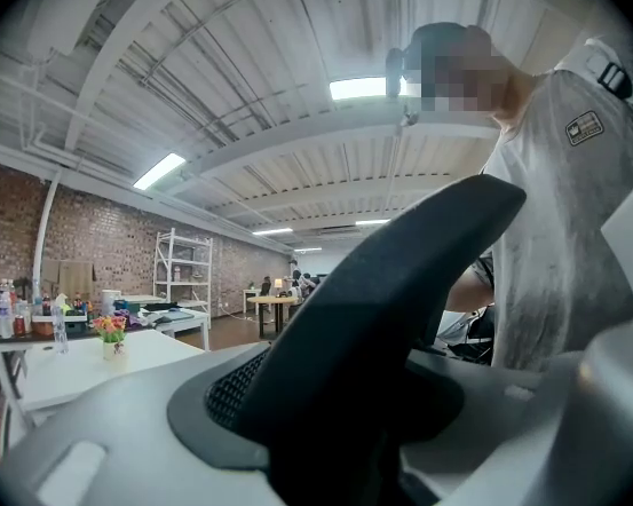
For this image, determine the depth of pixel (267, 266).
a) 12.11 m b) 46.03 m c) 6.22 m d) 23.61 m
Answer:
c)
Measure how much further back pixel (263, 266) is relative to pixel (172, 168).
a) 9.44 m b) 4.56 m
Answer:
b)
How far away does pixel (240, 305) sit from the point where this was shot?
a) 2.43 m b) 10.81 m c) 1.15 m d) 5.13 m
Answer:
d)
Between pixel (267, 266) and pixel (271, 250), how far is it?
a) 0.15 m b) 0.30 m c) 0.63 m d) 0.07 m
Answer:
c)
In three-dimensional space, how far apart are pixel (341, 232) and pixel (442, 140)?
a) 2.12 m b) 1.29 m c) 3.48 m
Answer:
c)
